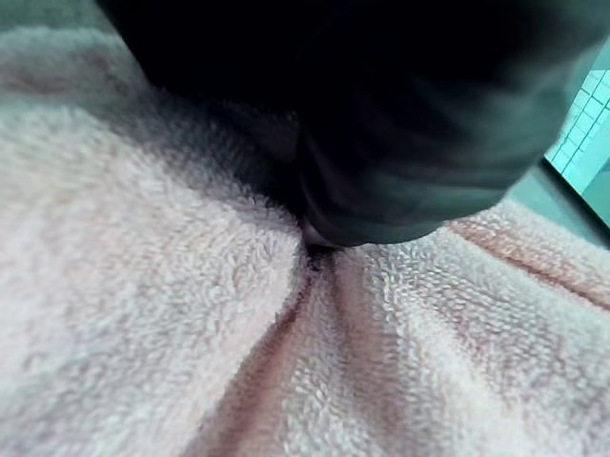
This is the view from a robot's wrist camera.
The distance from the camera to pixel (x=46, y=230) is 8.6 centimeters.
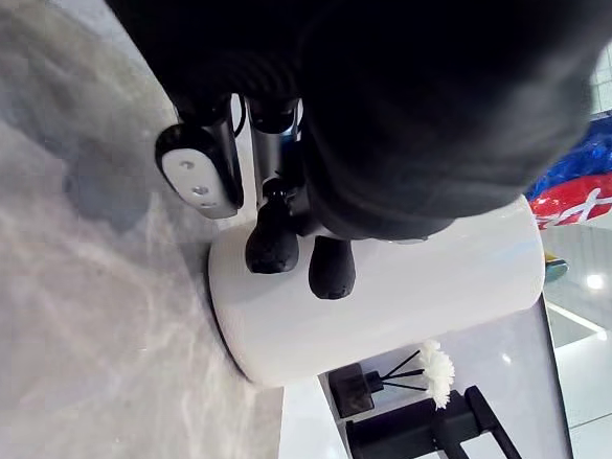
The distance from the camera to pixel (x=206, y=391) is 11.0 centimeters.
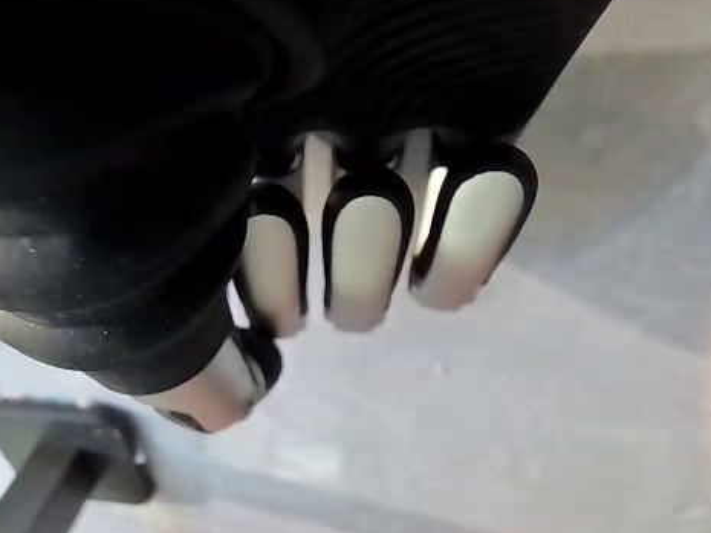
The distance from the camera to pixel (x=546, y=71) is 8.3 centimeters.
